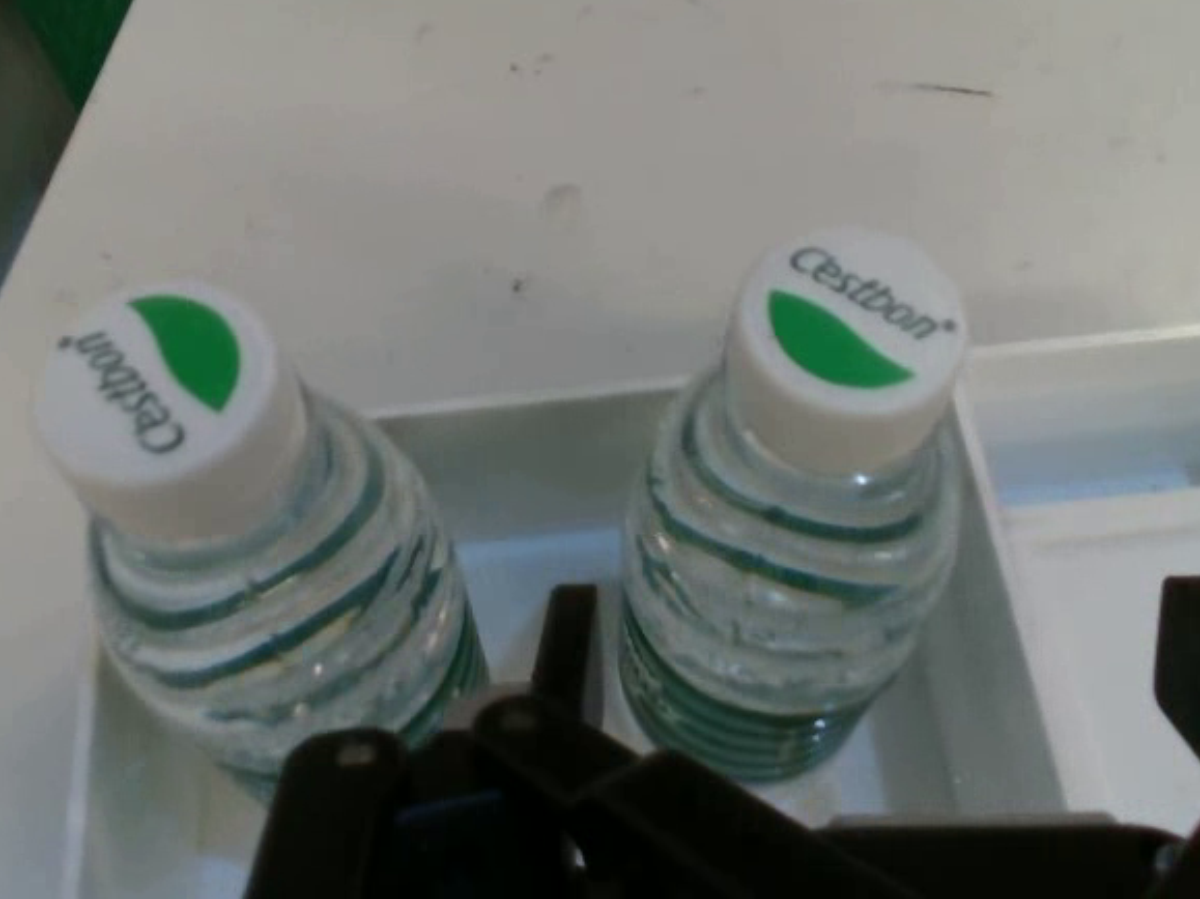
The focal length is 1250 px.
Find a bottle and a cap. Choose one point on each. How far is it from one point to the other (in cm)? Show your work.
Bottle: at (792, 525), depth ≈ 19.3 cm
Cap: at (846, 334), depth ≈ 16.6 cm
Difference across the image ≈ 2.8 cm
Depth difference = 19.3 − 16.6 = 2.7 cm
Straight-line distance = √(difference across the image² + depth difference²) = √(2.8² + 2.7²) = 3.9 cm
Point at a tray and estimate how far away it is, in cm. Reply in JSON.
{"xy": [529, 475], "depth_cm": 32.0}
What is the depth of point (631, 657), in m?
0.262
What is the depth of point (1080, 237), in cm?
41.1
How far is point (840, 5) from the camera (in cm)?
46.2
